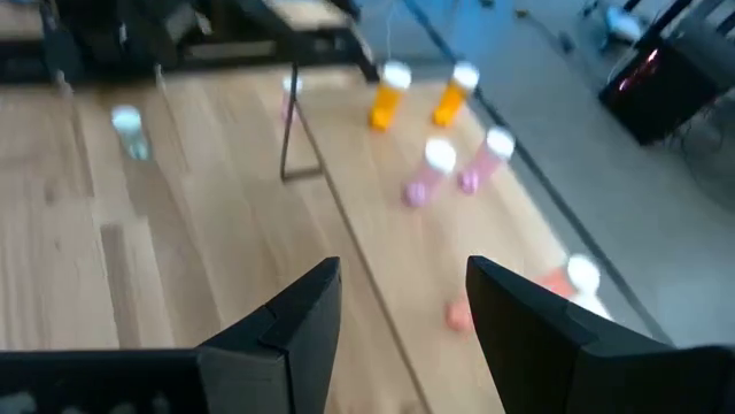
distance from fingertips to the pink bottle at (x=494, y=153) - 23.7 cm
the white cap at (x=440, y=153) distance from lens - 29.0 cm
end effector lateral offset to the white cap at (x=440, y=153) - 4.1 cm to the right
